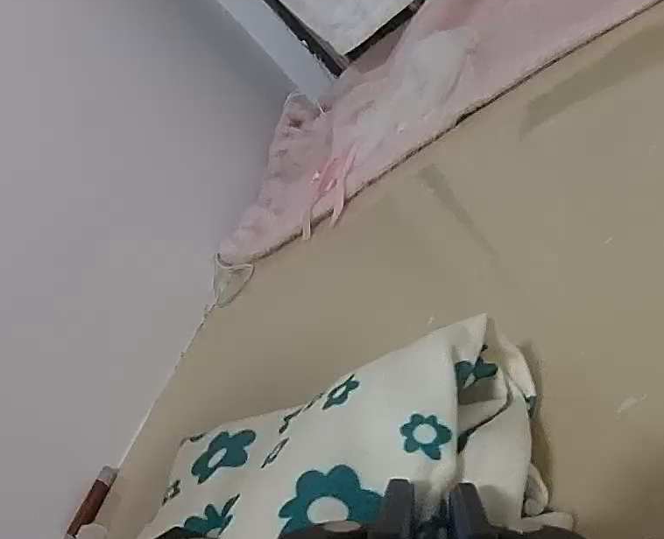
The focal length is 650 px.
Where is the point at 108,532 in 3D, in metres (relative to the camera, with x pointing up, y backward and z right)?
(-0.199, -0.467, -0.183)

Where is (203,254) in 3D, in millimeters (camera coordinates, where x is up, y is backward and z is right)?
(20, -762, -151)

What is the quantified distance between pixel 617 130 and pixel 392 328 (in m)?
0.167

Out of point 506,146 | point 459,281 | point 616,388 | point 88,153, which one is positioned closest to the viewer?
point 616,388

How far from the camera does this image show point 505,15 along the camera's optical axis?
0.623m

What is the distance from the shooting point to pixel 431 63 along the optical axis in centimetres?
61.7

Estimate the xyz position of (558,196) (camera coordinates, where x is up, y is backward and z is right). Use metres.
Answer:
(0.040, -0.328, 0.117)

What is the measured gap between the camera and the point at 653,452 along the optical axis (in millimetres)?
167

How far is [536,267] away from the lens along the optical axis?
0.964ft

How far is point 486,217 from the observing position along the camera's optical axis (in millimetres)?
376

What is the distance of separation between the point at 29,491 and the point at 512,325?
43.7 centimetres

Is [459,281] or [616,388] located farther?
[459,281]

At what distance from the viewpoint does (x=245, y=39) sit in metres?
1.022

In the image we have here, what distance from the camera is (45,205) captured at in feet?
2.086

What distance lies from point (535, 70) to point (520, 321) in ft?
1.055

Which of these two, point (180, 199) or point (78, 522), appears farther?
point (180, 199)

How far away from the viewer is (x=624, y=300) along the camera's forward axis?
8.98 inches

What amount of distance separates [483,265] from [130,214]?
0.487 metres

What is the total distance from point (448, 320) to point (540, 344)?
75 millimetres

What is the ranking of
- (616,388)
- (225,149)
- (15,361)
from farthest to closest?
(225,149)
(15,361)
(616,388)

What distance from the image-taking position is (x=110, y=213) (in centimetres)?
69.1

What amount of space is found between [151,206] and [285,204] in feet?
0.515

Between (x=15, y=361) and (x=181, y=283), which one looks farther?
(x=181, y=283)
